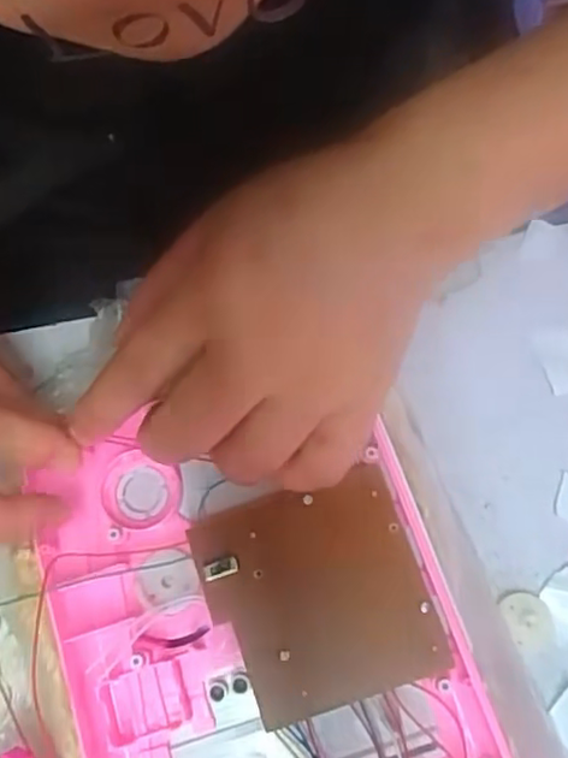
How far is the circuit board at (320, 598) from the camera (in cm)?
25.3
